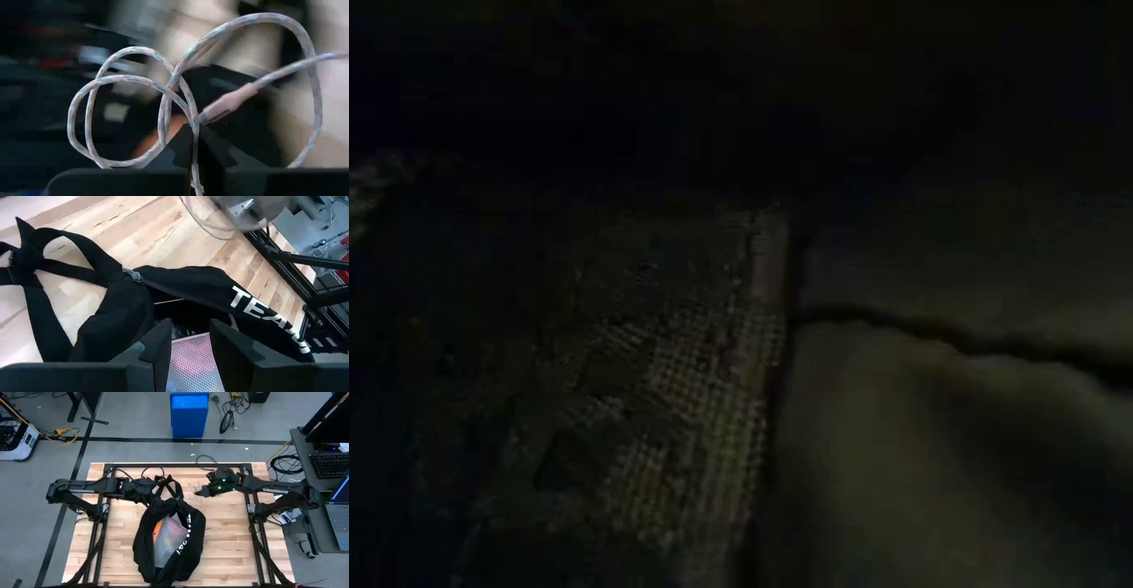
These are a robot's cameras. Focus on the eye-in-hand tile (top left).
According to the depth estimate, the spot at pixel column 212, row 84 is 12 inches from the camera.
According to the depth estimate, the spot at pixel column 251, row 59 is 13 inches from the camera.
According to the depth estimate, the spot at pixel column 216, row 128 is 11 inches from the camera.
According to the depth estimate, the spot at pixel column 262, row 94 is 12 inches from the camera.
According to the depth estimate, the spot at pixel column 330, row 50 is 9 inches from the camera.
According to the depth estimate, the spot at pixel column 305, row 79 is 10 inches from the camera.
